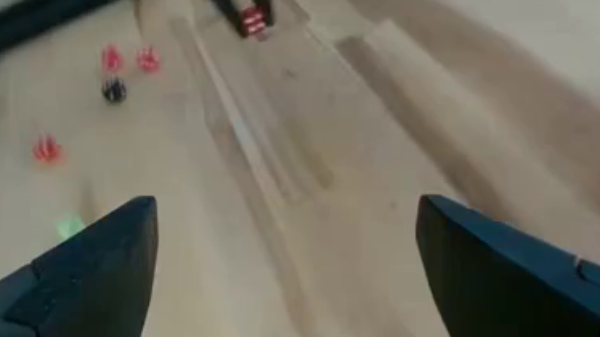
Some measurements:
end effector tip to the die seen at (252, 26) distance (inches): 9.0
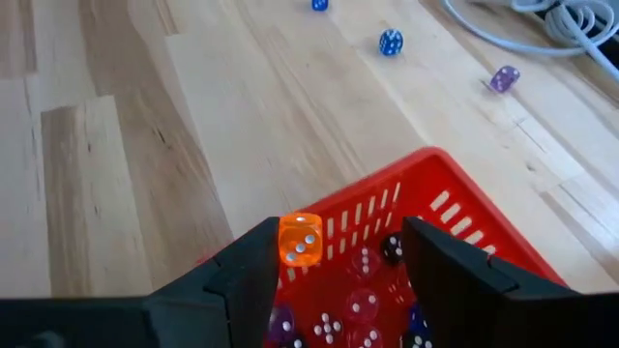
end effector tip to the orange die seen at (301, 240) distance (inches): 0.7
